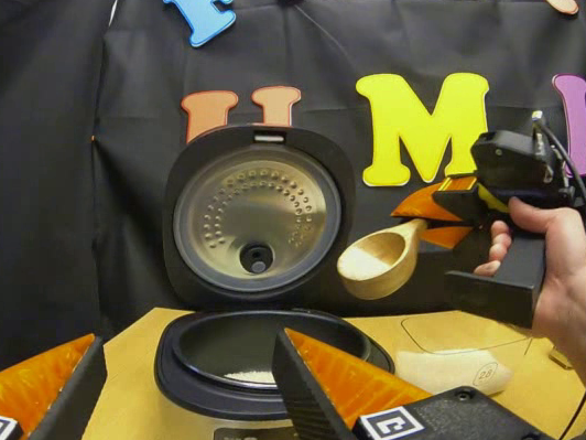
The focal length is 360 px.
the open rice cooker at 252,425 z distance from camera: 19.8 centimetres
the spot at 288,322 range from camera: 40.7 centimetres
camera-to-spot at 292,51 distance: 82.5 centimetres
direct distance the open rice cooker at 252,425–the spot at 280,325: 21.1 centimetres
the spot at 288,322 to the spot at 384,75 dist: 67.0 centimetres
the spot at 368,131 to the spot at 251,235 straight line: 51.2 centimetres
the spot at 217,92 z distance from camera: 86.2 centimetres
